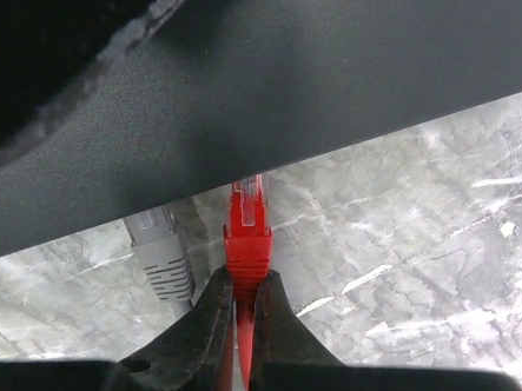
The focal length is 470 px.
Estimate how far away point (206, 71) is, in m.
0.10
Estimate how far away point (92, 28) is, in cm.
4.2
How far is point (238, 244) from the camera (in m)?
0.13
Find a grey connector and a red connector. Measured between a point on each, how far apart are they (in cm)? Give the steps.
Grey connector: at (159, 250), depth ≈ 12.6 cm
Red connector: at (249, 243), depth ≈ 12.9 cm
Gap across the image ≈ 2.4 cm
Depth gap = 12.9 - 12.6 = 0.3 cm
Distance = √(gap across the image² + depth gap²) = √(2.4² + 0.3²) = 2.4 cm
